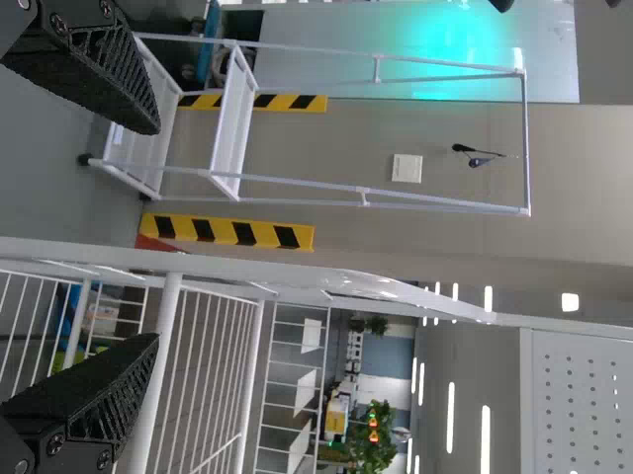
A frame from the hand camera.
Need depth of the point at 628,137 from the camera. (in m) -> 1.52
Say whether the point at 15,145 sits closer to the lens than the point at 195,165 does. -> Yes
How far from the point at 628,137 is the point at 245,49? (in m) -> 1.73
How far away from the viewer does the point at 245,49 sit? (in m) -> 1.94
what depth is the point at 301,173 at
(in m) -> 1.69
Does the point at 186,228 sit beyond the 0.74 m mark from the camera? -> Yes
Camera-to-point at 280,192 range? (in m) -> 1.68
